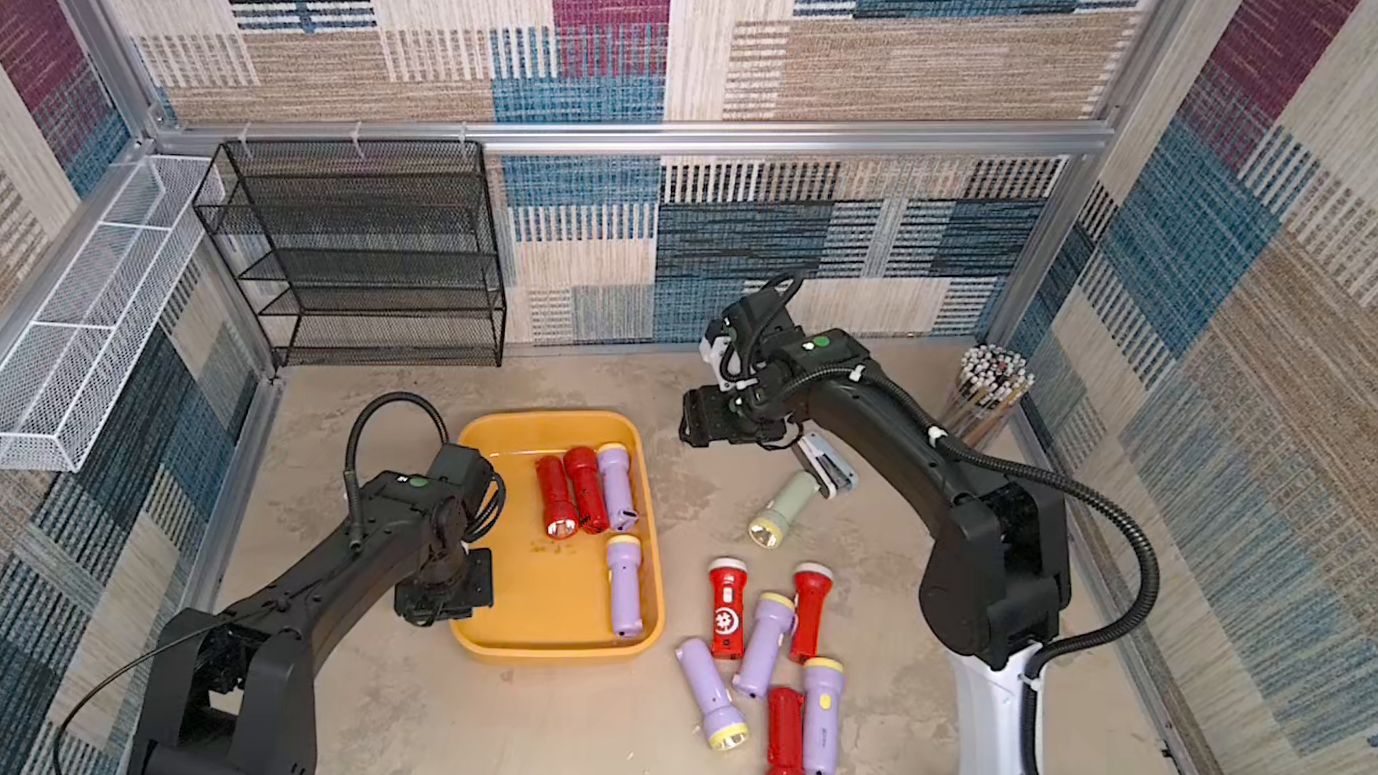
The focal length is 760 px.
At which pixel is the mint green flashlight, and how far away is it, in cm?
(766, 530), 98.0 cm
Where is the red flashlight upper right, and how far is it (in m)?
(810, 584), 0.926 m
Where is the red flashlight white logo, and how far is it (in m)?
(727, 578), 0.936 m
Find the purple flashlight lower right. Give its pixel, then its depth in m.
(824, 678), 0.855 m
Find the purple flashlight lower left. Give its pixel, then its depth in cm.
(728, 729), 82.4 cm
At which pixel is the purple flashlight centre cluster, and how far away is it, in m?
(773, 619), 0.900 m
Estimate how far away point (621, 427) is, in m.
1.034
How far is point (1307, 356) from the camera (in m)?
0.708
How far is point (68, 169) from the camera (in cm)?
81.9
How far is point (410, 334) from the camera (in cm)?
123.1
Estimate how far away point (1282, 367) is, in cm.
73.3
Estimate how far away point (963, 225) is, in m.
1.104
